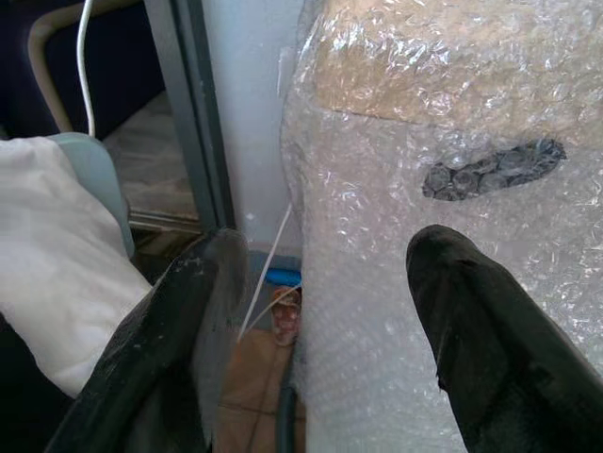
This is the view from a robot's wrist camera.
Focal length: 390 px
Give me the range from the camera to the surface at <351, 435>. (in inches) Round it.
13 inches
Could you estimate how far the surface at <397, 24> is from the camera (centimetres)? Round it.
15 centimetres
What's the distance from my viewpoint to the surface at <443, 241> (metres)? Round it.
0.09 metres
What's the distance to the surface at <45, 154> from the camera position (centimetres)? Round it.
39 centimetres
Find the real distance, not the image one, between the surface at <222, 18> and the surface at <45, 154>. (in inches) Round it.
18 inches
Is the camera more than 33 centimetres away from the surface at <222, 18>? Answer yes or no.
Yes
